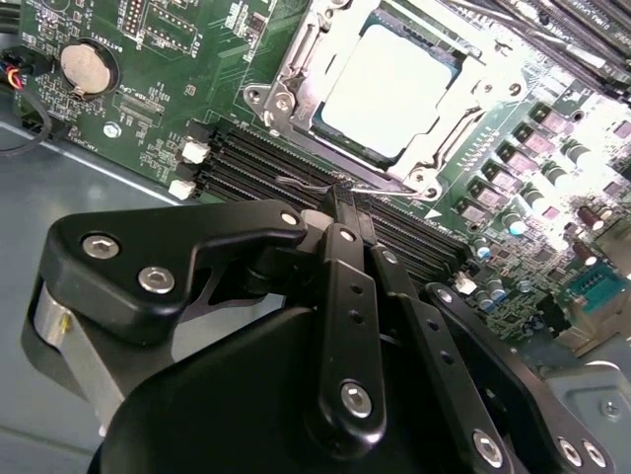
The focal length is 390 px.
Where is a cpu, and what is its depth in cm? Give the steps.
Position in the image: (388, 88)
Opposite edges: (361, 144), (416, 46)
Size in pixels = sqrt((416 - 361)**2 + (144 - 46)**2) = 112 px
Actual size ~ 4.3 cm
Distance from the camera = focal length * actual size / size in pixels = 390 * 4.3 / 112 = 15.0 cm
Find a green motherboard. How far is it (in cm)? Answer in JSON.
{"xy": [177, 40], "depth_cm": 15.8}
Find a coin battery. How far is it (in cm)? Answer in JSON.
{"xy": [88, 65], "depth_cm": 15.9}
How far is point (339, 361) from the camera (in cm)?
6.8
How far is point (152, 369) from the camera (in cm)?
6.7
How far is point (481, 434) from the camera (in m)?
0.066
